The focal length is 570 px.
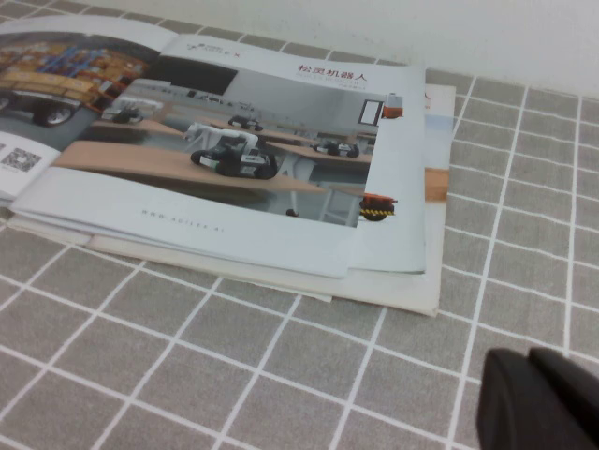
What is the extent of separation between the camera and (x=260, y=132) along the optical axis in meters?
0.439

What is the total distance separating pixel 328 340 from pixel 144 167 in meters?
0.183

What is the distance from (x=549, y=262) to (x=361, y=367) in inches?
5.94

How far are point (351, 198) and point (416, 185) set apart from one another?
51 millimetres

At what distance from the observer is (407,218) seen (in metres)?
0.372

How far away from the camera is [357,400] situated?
0.277m

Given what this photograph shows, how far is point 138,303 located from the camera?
1.043 ft

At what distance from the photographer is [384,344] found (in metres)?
0.303

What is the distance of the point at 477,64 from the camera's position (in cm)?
55.0

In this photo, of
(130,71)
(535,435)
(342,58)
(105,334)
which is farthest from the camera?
(342,58)

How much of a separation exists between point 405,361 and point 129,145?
24.7cm

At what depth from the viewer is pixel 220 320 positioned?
310 millimetres

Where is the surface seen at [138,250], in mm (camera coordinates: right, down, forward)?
(-97, 8, 344)

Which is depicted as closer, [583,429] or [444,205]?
[583,429]

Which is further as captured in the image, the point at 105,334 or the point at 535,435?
the point at 105,334

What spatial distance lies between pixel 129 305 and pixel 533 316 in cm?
22.7

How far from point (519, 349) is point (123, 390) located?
0.675ft

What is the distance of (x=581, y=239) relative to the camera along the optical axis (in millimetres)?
378

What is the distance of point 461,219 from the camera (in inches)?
15.26

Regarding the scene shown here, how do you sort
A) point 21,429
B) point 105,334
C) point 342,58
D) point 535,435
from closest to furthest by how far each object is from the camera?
point 535,435, point 21,429, point 105,334, point 342,58

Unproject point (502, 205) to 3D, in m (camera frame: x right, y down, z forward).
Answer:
(0.144, -0.023, 0.402)

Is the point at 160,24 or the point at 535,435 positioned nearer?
the point at 535,435

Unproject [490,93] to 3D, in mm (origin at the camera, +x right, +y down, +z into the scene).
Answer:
(179, -134, 529)
